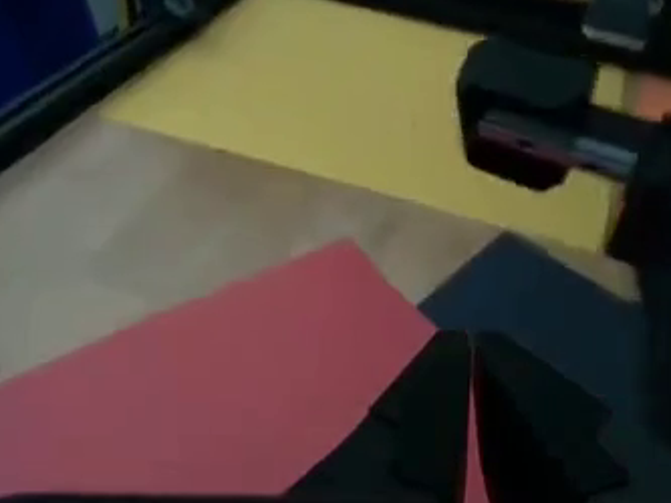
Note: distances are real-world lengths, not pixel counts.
Let me check the distance from the point at (541, 125) to the point at (127, 85).
about 34 cm
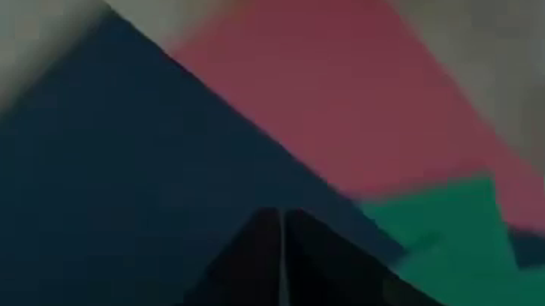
Let me check the distance from the point at (340, 101) to the point at (45, 101).
about 10 cm
